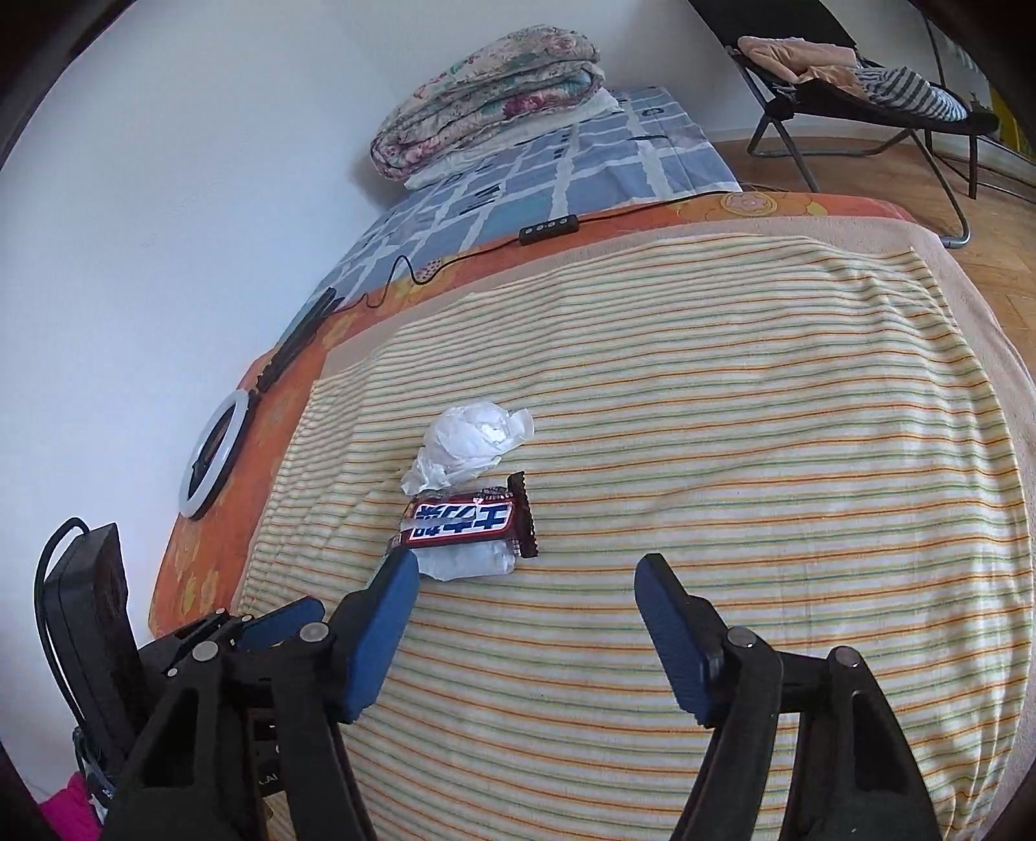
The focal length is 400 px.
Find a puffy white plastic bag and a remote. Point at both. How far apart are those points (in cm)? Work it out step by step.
Puffy white plastic bag: at (465, 442), depth ~ 21.2 cm
Remote: at (559, 226), depth ~ 38.1 cm
Offset in the image plane ~ 24.8 cm
Depth offset = 38.1 - 21.2 = 16.9 cm
Total distance = sqrt(offset in the image plane**2 + depth offset**2) = sqrt(24.8**2 + 16.9**2) = 30.0 cm
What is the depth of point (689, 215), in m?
0.32
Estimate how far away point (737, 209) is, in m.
0.30
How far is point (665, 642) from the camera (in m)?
0.09
